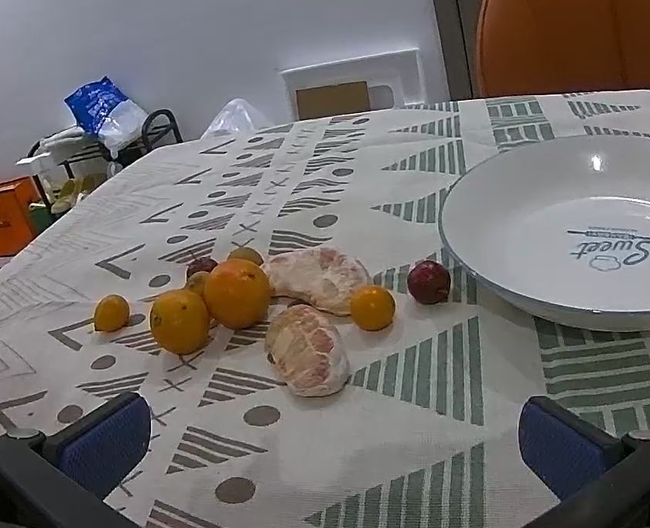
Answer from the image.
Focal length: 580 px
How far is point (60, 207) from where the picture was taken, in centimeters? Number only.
218.5

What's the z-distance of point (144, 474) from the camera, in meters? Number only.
0.266

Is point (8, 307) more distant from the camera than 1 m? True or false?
False

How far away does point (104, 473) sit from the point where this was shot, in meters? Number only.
0.106

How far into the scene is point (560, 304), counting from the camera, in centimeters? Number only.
24.6

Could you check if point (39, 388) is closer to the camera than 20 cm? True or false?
False

